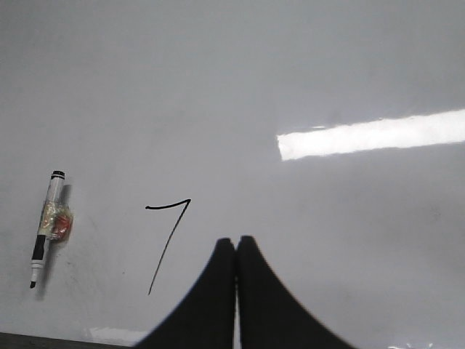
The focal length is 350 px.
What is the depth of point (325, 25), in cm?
43.2
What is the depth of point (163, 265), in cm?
38.0
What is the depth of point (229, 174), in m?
0.398
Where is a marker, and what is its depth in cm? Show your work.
Position in the image: (46, 225)
Edges: (31, 288), (59, 170)
Span in the image = √((59 − 31)² + (288 − 170)²) = 121 px
Physical span ≈ 13.8 cm
Distance from the camera = focal length × physical span ÷ span in the image = 350 × 13.8 ÷ 121 = 39.9 cm
